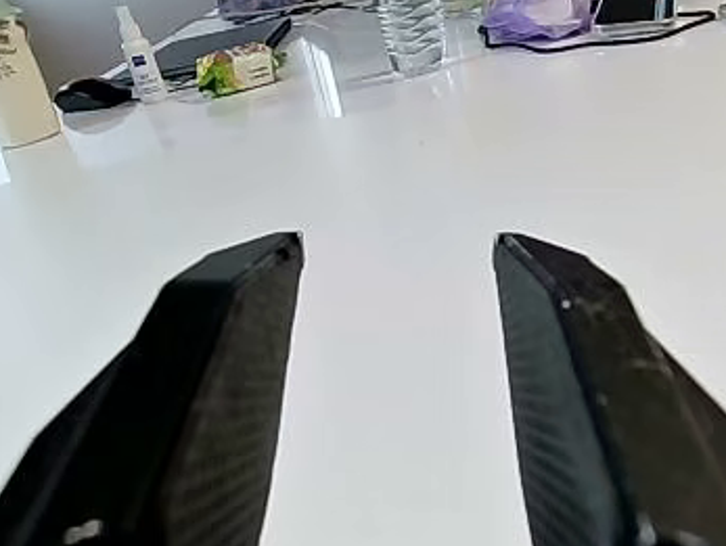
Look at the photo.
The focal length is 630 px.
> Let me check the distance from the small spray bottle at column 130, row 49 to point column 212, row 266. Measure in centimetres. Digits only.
84.5
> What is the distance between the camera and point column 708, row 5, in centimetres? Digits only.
65.3
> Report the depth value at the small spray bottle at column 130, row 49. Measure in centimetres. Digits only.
82.8
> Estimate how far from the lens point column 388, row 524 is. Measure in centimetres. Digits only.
18.7
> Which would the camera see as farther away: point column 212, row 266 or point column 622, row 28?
point column 622, row 28
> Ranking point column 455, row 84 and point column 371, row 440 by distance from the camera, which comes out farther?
point column 455, row 84
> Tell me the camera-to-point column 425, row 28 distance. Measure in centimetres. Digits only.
63.9
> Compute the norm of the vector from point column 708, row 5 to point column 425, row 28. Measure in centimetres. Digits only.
32.0
